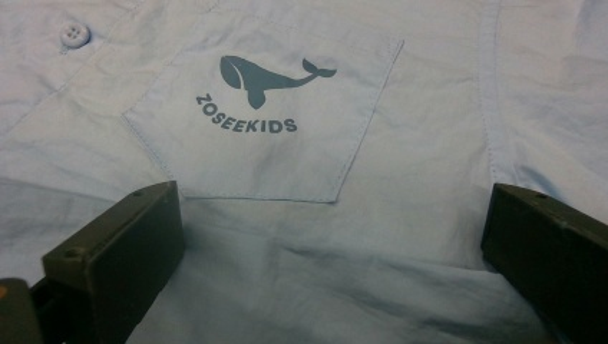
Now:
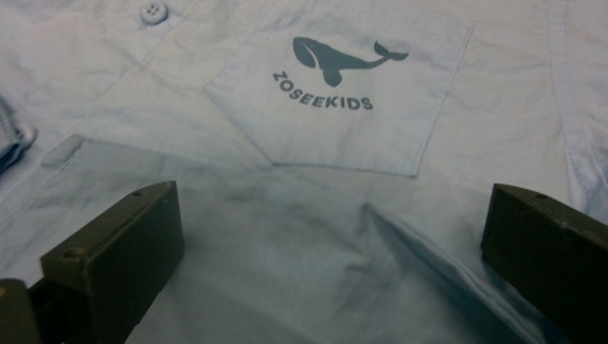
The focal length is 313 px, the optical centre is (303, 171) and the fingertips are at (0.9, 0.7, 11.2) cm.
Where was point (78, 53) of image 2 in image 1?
out of view
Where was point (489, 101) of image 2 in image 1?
[416, 117]
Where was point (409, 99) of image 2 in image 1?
[334, 119]
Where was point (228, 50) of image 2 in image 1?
[152, 73]
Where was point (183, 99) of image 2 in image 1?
[100, 128]
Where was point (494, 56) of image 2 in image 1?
[422, 70]
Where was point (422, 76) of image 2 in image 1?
[349, 93]
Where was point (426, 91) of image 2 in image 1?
[353, 109]
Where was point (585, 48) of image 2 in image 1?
[513, 59]
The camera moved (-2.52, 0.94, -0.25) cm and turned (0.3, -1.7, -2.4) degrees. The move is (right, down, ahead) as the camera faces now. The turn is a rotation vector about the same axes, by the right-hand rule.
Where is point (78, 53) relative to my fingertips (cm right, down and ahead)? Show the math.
Same point in image 1: out of view, so can't triangulate
Estimated depth: about 13.1 cm
Right of the camera = (x - centre x) * depth / focal length = (78 - 303) * 13.1 / 313 = -9.4 cm
Down from the camera = (y - centre y) * depth / focal length = (53 - 171) * 13.1 / 313 = -4.9 cm
Offset = (right, down, depth) - fingertips = (-9.4, -4.9, 13.1) - (0.9, 0.7, 11.2) = (-10.3, -5.6, 1.9) cm
Between the fingers? no
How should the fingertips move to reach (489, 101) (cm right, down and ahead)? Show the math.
Same point in image 1: (416, 117)
Lens distortion: small
With the camera's turn undone = (416, 117) rotated by (-0.3, 1.7, 2.4) degrees = (429, 123)
Shift in x = 429 - 489 = -60 px
Pixels from centre = 429 - 303 = 126 px
Depth = (focal length * move right - pixels from centre * move ahead) / shift = (313 * (-2.52) - 126 * (-0.25)) / (-60) = (-788.76 - (-31.5)) / (-60) = -757.26 / (-60) = 12.6 cm
Right of the camera = (x - centre x) * depth / focal length = (489 - 303) * 12.6 / 313 = 7.5 cm
Down from the camera = (y - centre y) * depth / focal length = (101 - 171) * 12.6 / 313 = -2.8 cm
Offset = (right, down, depth) - fingertips = (7.5, -2.8, 12.6) - (0.9, 0.7, 11.2) = (6.6, -3.5, 1.4) cm
Between the fingers? no
